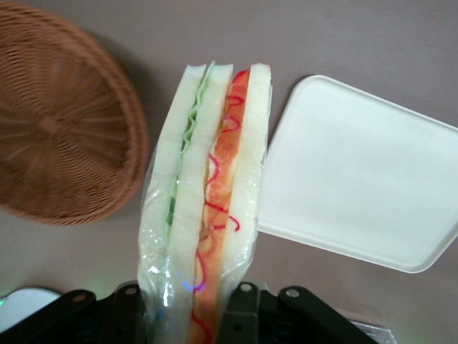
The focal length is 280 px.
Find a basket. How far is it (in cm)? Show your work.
Position in the image: (57, 136)
Edge pixels: (74, 26), (74, 224)
Size in pixels = 224 - 26 = 198 px
True size ≈ 27.3 cm
Depth = focal length · true size / size in pixels = 280 · 27.3 / 198 = 38.6 cm
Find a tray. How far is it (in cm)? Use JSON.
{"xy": [358, 179], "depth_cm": 44.9}
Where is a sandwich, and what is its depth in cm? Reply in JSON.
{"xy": [211, 179], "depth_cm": 12.8}
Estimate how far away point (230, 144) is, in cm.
13.4
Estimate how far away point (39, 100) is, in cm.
38.0
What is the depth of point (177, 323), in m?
0.110
